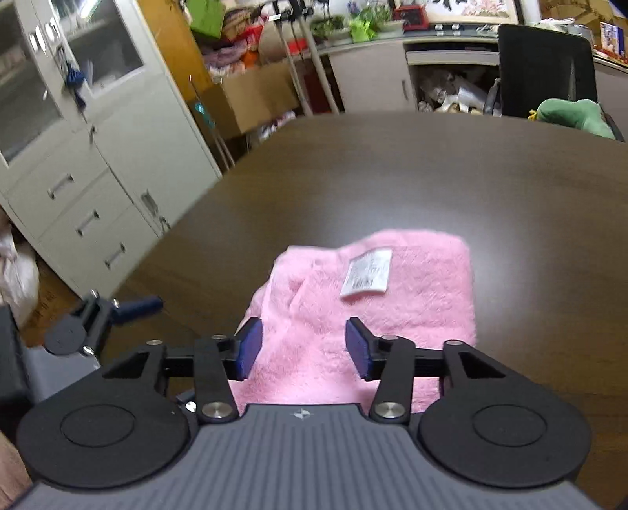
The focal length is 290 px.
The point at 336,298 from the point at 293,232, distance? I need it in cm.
12.8 centimeters
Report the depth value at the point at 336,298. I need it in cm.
22.9 centimeters
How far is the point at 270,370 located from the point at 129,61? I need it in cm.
122.3 centimeters
